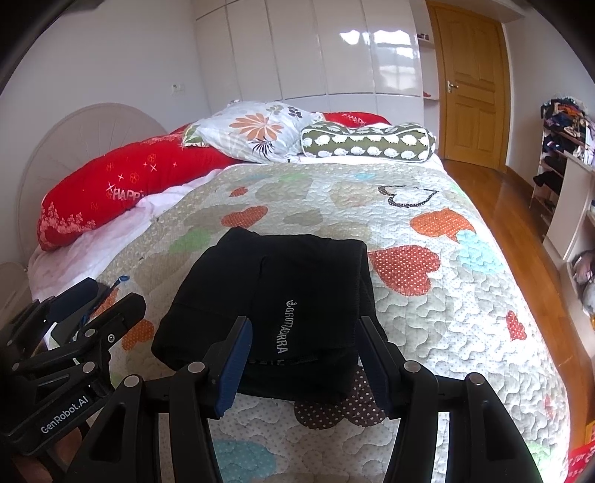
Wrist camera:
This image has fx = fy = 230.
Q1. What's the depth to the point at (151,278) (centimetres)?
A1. 32.5 centimetres

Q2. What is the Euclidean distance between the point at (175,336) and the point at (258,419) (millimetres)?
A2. 101 millimetres

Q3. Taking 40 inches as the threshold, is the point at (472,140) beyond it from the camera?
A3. yes

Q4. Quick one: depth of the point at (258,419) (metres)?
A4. 0.144 metres

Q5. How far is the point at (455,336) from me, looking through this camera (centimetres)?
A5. 17.4 centimetres

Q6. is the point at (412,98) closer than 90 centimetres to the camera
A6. no

